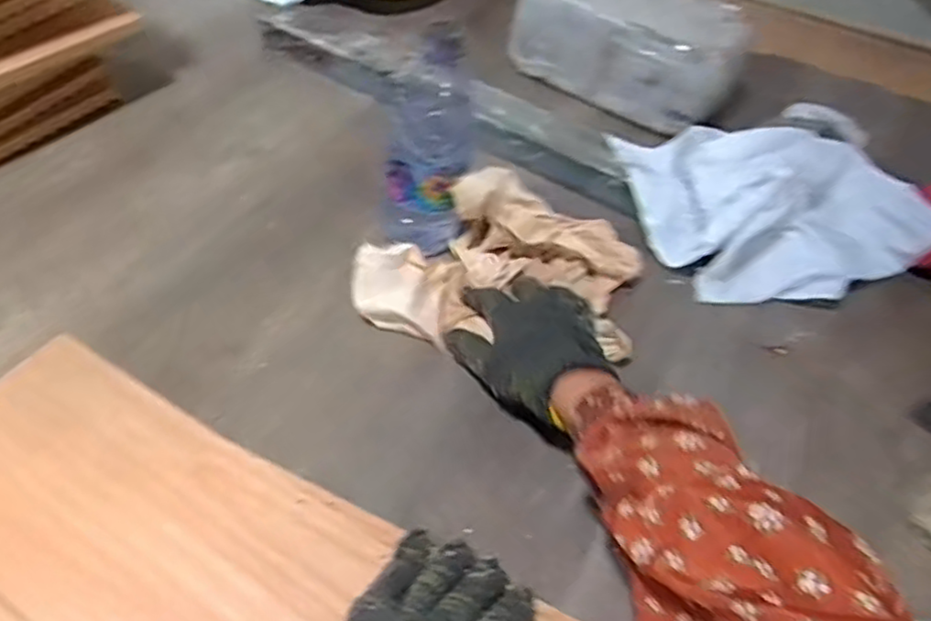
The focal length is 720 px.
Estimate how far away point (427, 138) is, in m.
0.550
